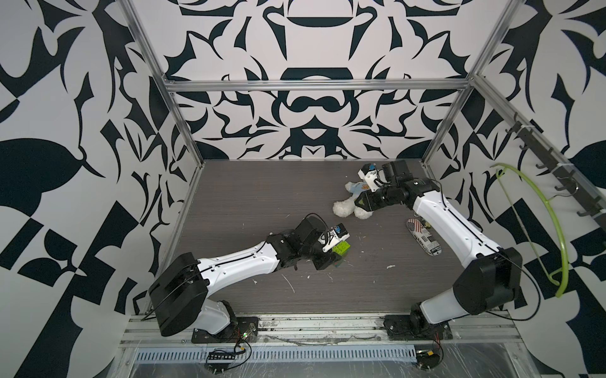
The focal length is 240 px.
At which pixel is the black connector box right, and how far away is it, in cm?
(425, 358), 73.8 cm
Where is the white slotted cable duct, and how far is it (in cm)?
(334, 352), 72.0 cm
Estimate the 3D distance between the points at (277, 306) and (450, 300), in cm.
51.7
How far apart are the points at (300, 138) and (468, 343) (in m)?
0.99
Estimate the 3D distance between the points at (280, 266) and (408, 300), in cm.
51.4
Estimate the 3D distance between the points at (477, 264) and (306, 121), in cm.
85.5
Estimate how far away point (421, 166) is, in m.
1.24
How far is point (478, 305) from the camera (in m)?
0.44
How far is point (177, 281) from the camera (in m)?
0.47
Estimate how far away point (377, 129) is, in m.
1.14
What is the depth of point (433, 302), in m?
0.61
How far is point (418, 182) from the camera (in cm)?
60.0
